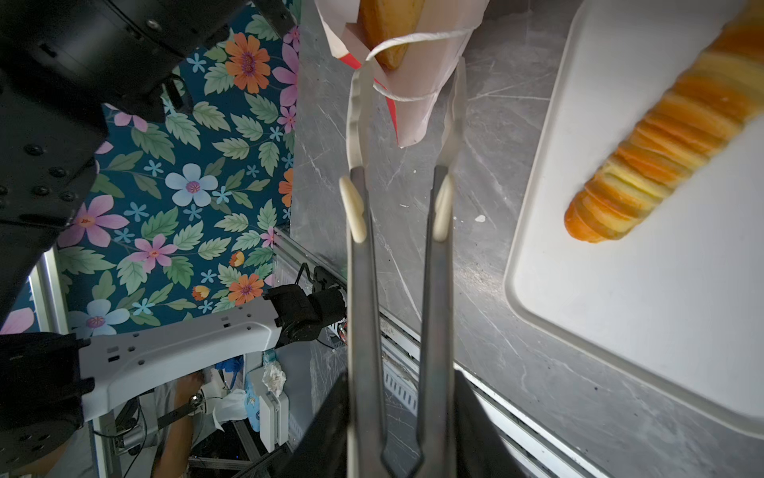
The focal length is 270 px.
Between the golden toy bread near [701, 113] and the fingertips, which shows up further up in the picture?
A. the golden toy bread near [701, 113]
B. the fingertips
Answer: A
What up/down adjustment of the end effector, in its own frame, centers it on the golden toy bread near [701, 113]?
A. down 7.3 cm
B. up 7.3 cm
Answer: B
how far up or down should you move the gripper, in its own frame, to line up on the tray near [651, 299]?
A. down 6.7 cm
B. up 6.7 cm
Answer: A
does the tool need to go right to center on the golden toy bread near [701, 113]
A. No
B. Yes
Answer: B
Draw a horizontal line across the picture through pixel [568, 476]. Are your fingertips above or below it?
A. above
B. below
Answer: A
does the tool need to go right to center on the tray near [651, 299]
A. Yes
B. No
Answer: A
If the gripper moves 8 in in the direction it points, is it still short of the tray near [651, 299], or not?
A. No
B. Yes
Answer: A
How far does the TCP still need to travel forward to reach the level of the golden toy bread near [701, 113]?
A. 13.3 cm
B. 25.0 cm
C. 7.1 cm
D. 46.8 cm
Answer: A
